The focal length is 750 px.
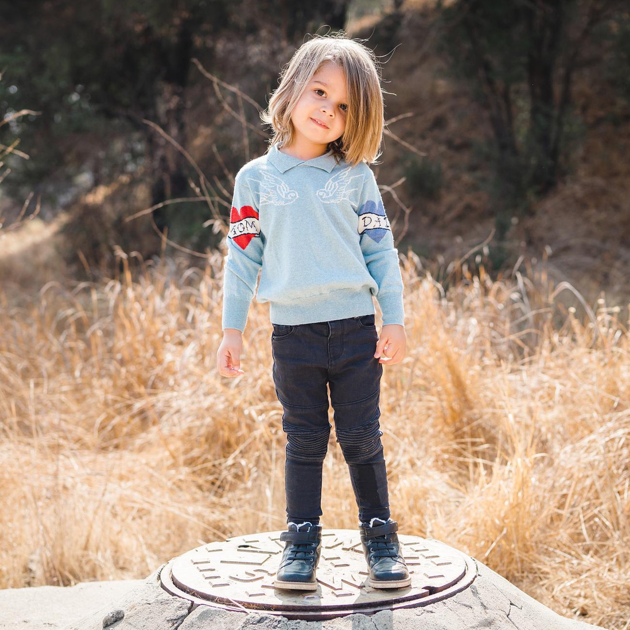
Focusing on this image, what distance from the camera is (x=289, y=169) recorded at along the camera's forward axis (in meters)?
2.08

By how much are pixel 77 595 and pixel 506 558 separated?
1.54 metres

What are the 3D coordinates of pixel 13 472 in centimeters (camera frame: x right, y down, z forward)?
(-137, 71, 340)

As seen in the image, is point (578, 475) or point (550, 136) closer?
point (578, 475)

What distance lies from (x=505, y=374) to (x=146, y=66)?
289 inches

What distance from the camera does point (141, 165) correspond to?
9928 millimetres

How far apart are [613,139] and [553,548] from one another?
7265 mm

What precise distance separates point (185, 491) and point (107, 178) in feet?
24.3

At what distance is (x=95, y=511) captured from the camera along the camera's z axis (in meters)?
3.05

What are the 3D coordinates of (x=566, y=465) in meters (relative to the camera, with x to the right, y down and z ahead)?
(1.02, 0.61, 3.03)

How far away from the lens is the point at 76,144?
9463 millimetres

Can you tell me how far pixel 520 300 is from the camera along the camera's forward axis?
5.11 metres

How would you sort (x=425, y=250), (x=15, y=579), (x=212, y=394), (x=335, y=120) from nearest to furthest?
(x=335, y=120), (x=15, y=579), (x=212, y=394), (x=425, y=250)

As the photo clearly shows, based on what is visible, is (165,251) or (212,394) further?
(165,251)

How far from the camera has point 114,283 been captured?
474 centimetres

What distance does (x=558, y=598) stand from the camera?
267 cm

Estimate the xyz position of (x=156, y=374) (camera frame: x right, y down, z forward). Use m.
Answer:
(-0.90, 0.34, 4.27)

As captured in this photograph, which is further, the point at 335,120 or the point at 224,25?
the point at 224,25

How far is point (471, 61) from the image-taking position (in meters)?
8.18

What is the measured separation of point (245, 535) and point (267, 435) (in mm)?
1037

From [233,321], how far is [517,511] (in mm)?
1387

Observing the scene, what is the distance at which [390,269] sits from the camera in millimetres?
2093

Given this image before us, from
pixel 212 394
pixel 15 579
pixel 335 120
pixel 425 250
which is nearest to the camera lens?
pixel 335 120
